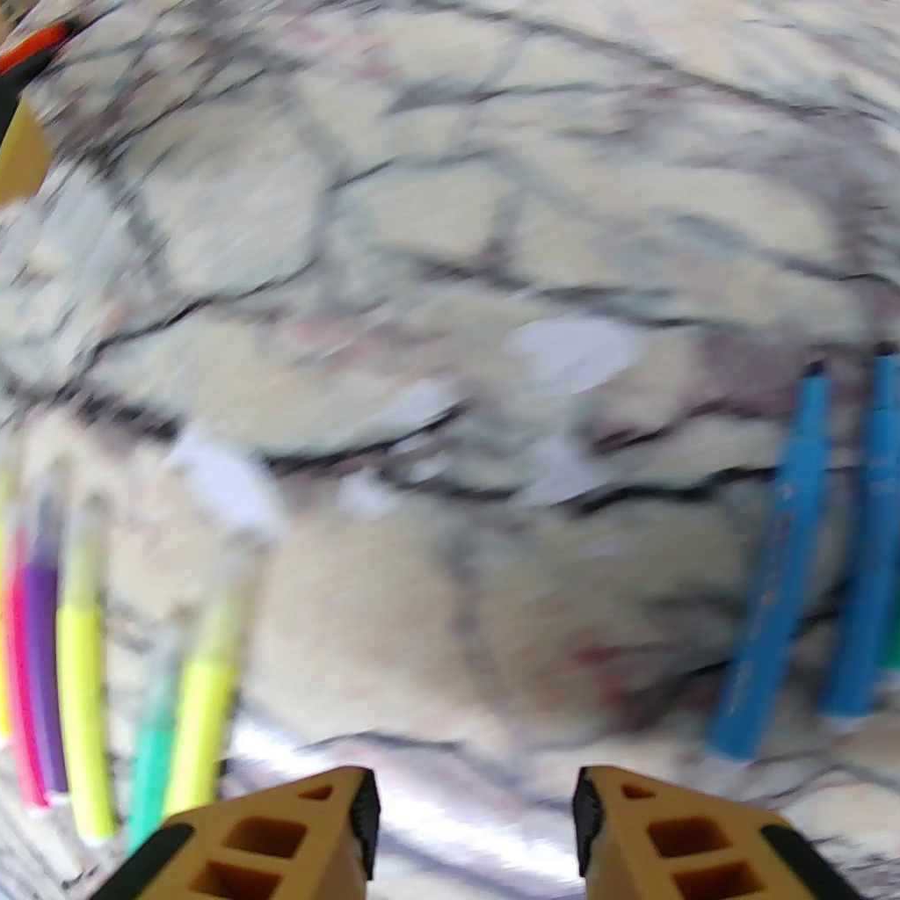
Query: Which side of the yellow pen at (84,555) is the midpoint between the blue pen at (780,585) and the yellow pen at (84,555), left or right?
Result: right
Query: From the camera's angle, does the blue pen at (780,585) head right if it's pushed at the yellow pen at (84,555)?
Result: no
